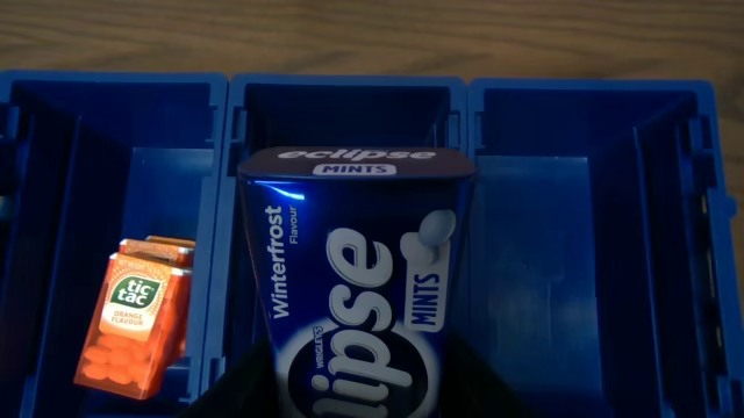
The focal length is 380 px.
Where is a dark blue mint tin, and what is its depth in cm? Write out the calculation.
Pixel: (353, 279)
Edges: (257, 282), (452, 282)
Apparent size = 452 - 257 = 195 px
Real size: about 3.3 cm
Depth = focal length * real size / apparent size = 380 * 3.3 / 195 = 6.4 cm
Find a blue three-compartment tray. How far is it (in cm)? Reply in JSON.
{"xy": [230, 105], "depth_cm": 15.7}
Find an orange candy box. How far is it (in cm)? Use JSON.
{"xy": [131, 319], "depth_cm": 17.4}
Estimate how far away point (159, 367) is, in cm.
17.6
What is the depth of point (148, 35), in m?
0.255
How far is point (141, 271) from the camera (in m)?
0.180
